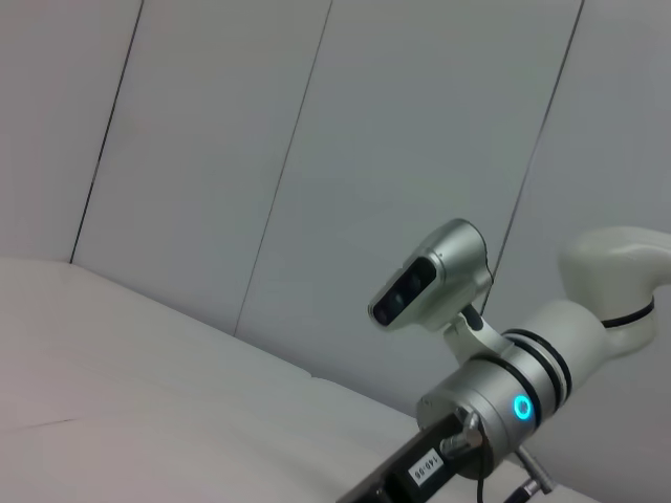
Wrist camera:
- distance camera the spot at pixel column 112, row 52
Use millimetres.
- Looks like 1219 millimetres.
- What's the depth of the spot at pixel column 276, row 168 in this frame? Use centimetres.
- 110.7 centimetres.
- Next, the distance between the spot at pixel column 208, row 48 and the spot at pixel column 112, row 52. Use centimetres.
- Looks like 19.1 centimetres.
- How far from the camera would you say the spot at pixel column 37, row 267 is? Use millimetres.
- Maybe 1142 millimetres.
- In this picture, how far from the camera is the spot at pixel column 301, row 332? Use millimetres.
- It's roughly 1065 millimetres from the lens.
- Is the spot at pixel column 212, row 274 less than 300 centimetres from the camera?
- yes
